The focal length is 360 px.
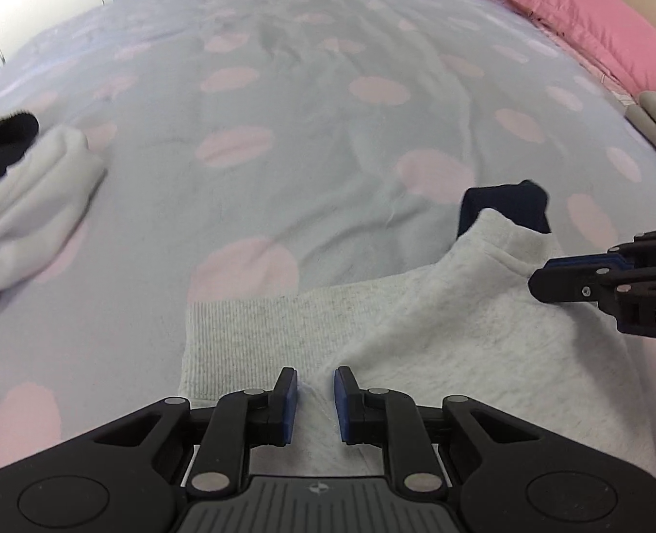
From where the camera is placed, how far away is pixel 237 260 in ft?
0.76

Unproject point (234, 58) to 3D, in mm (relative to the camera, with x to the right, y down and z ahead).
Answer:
(-121, -279, 418)

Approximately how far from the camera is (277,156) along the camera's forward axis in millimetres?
293

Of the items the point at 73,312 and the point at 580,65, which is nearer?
the point at 73,312

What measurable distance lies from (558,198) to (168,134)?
0.37 metres

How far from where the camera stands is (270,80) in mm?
377

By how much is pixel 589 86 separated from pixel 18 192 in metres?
0.85

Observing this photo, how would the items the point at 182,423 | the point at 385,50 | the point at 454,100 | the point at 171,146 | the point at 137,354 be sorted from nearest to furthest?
the point at 182,423
the point at 137,354
the point at 171,146
the point at 454,100
the point at 385,50

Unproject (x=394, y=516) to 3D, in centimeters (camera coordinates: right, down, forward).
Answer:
(1.1, 4.1, 4.9)

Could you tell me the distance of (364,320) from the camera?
161mm

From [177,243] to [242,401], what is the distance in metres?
0.17

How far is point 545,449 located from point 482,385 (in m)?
0.09

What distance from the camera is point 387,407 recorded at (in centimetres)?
8.7

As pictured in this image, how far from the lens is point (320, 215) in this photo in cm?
25.6

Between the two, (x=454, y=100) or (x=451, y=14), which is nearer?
(x=454, y=100)

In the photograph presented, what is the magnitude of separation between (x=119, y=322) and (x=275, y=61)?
36.9 cm

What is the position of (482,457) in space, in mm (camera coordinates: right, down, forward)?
(31, 37, 60)

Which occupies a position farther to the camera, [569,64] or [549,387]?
[569,64]

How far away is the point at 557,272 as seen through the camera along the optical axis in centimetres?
15.6

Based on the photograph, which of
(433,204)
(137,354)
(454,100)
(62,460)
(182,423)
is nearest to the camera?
(62,460)

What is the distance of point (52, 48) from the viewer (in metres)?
0.58

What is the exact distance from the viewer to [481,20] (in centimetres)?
62.0

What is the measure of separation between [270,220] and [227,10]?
23.11 inches
